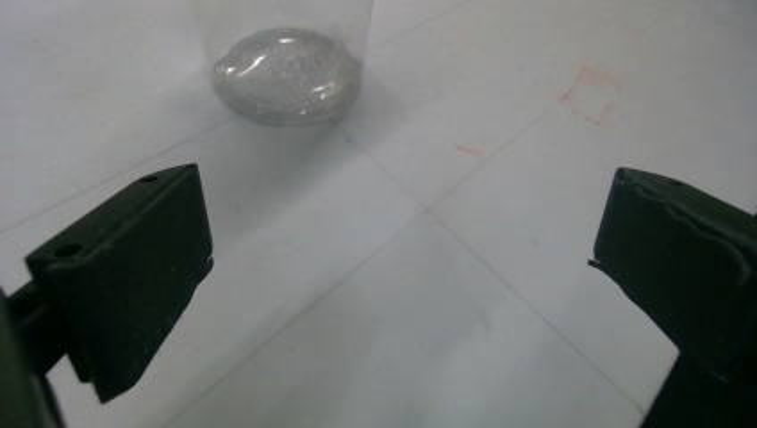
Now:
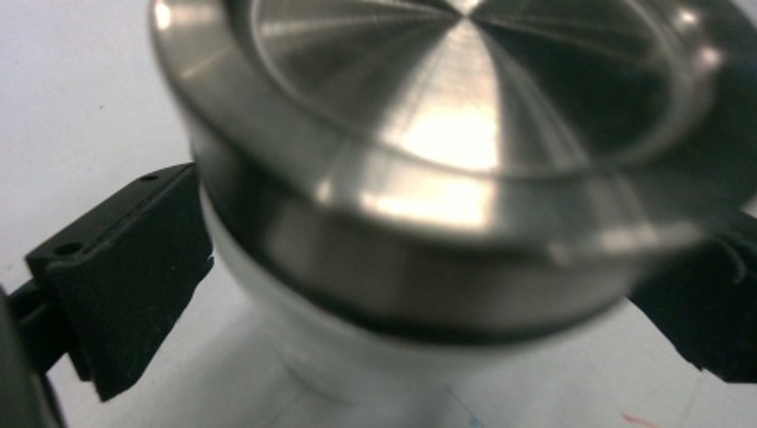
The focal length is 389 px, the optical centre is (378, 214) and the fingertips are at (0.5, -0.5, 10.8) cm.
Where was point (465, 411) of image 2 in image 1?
[342, 134]
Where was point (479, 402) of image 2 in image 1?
[354, 130]
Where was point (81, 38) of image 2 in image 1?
out of view
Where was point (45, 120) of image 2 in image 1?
out of view
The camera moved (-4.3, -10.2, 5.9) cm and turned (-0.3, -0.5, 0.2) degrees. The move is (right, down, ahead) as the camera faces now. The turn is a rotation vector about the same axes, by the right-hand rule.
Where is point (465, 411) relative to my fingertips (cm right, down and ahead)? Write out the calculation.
In image 1: (342, 134)
Lens distortion: small
With the camera's turn undone = (342, 134) rotated by (0.3, 0.5, -0.2) degrees = (345, 132)
Shift in y = 132 − 411 = -279 px
Pixels from centre = 132 − 214 = -82 px
Depth = (focal length × move down − pixels from centre × move ahead) ÷ shift = (389 × (-10.2) − (-82) × 5.9) ÷ (-279) = (-3967.8 − (-483.8)) ÷ (-279) = -3484 ÷ (-279) = 12.5 cm
Right of the camera = (x − centre x) × depth ÷ focal length = (465 − 378) × 12.5 ÷ 389 = 2.8 cm
Down from the camera = (y − centre y) × depth ÷ focal length = (411 − 214) × 12.5 ÷ 389 = 6.3 cm
From the fingertips = (right, down, depth) − fingertips = (2.8, 6.3, 12.5) − (0.5, -0.5, 10.8) = (2.3, 6.8, 1.7) cm
Would closing now pinch that exact spot? no
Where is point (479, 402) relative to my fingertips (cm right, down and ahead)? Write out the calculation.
In image 1: (354, 130)
Lens distortion: small
With the camera's turn undone = (354, 130) rotated by (0.3, 0.5, -0.2) degrees = (357, 128)
Shift in y = 128 − 402 = -274 px
Pixels from centre = 128 − 214 = -86 px
Depth = (focal length × move down − pixels from centre × move ahead) ÷ shift = (389 × (-10.2) − (-86) × 5.9) ÷ (-274) = (-3967.8 − (-507.4)) ÷ (-274) = -3460.4 ÷ (-274) = 12.6 cm
Right of the camera = (x − centre x) × depth ÷ focal length = (479 − 378) × 12.6 ÷ 389 = 3.3 cm
Down from the camera = (y − centre y) × depth ÷ focal length = (402 − 214) × 12.6 ÷ 389 = 6.1 cm
From the fingertips = (right, down, depth) − fingertips = (3.3, 6.1, 12.6) − (0.5, -0.5, 10.8) = (2.8, 6.6, 1.8) cm
Would closing now pinch that exact spot? no
